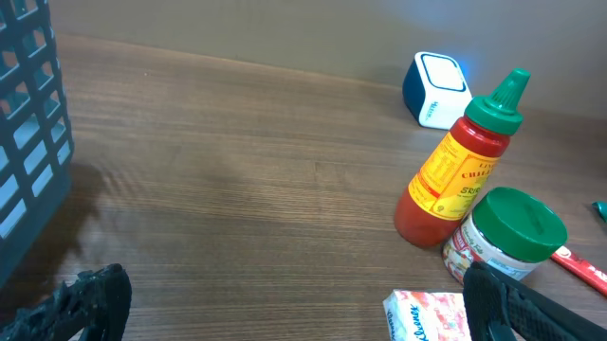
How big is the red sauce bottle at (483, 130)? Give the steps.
Actual size ≈ 18.1 cm
Edge pixels: (408, 241), (525, 71)
Size in the image = √((525 - 408)² + (241 - 71)²) = 206 px
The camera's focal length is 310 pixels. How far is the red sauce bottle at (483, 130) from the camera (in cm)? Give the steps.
Depth = focal length × actual size / size in the image = 310 × 18.1 / 206 = 27.2 cm
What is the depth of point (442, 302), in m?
0.24
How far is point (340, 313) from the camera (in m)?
0.25
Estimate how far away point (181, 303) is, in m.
0.23
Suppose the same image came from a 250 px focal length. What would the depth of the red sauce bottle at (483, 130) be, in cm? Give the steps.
Depth = focal length × actual size / size in the image = 250 × 18.1 / 206 = 22.0 cm
